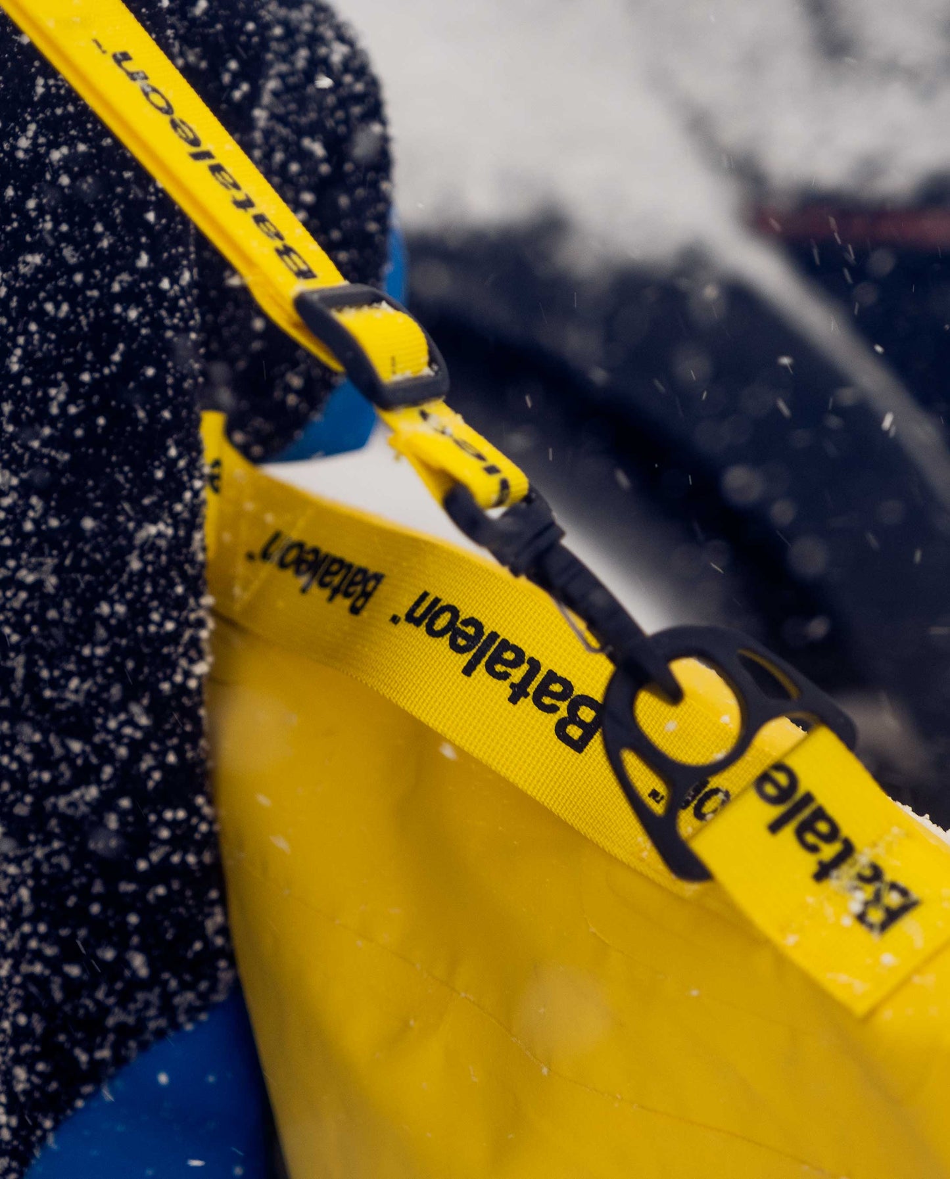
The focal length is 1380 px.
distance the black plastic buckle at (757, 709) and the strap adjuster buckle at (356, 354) Around 11.5 cm
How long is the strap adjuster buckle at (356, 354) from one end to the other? Around 3.7 cm
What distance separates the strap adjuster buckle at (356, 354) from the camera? Around 30.4 cm
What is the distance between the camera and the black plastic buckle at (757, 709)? Around 28.7 cm
